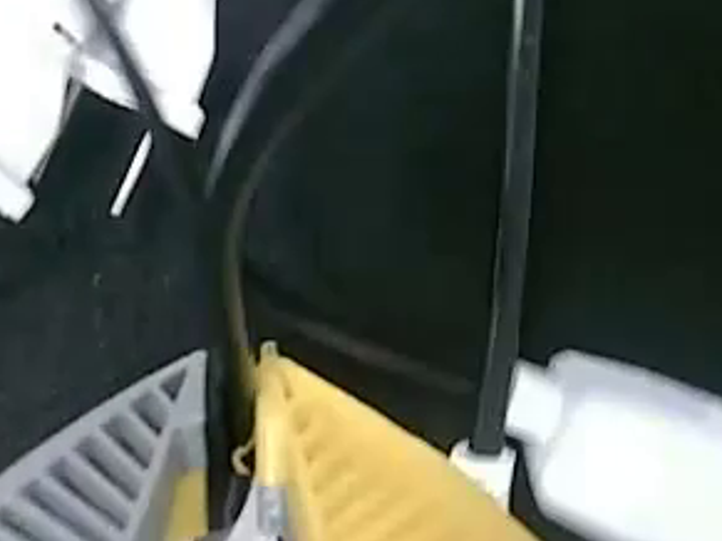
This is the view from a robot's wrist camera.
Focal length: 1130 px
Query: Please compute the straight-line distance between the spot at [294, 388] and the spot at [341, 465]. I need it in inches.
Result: Taking depth into account, the spot at [294, 388] and the spot at [341, 465] are 0.8 inches apart.
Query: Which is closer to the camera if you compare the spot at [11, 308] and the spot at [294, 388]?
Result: Looking at the spot at [11, 308] and the spot at [294, 388], the camera sits closer to the spot at [294, 388].
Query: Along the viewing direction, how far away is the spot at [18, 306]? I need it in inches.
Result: The depth of the spot at [18, 306] is 6.9 inches.
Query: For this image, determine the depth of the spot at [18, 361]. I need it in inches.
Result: Measured from the camera, the spot at [18, 361] is 7.0 inches away.
